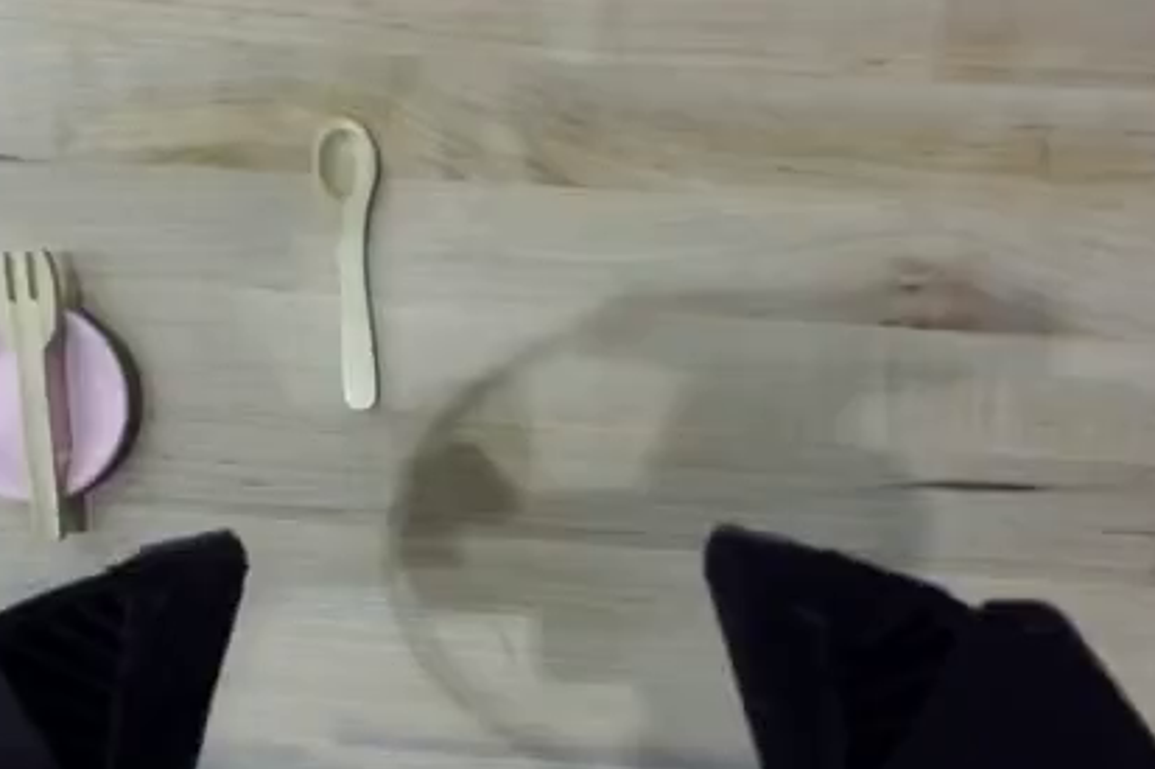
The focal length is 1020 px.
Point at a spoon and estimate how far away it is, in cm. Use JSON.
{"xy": [345, 144], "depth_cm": 39.4}
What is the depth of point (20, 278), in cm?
39.2
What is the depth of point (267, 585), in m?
0.41
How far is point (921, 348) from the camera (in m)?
0.39
